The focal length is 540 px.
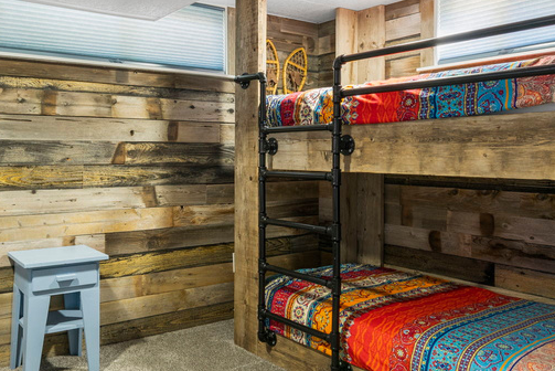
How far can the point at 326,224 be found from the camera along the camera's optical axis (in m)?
4.41

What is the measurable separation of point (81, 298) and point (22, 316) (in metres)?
0.39

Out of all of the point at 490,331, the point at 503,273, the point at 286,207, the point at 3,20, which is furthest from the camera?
the point at 286,207

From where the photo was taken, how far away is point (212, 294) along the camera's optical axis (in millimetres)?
3954

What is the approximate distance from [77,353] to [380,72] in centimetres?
298

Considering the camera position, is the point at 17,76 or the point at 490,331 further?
the point at 17,76

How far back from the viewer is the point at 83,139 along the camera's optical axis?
3272 mm

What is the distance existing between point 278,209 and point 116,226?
4.32 ft

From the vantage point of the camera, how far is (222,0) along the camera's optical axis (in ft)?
13.0

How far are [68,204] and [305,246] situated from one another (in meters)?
2.01

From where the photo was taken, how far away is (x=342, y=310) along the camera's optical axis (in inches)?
112

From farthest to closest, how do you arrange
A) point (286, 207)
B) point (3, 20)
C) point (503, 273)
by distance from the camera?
point (286, 207) → point (503, 273) → point (3, 20)

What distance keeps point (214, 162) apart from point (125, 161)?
0.73 meters

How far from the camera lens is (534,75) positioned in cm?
205

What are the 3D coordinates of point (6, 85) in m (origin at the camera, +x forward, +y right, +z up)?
(2.95, -1.59, 0.58)

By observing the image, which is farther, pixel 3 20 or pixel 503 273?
pixel 503 273

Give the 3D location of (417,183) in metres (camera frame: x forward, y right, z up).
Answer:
(3.98, 0.96, 0.01)

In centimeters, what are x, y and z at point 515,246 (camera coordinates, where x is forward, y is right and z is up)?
(350, 140, -37)

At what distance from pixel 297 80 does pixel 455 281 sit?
5.90 ft

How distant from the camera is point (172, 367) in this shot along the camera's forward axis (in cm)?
306

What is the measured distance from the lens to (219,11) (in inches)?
159

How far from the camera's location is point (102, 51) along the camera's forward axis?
3.40 meters

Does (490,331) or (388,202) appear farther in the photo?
(388,202)
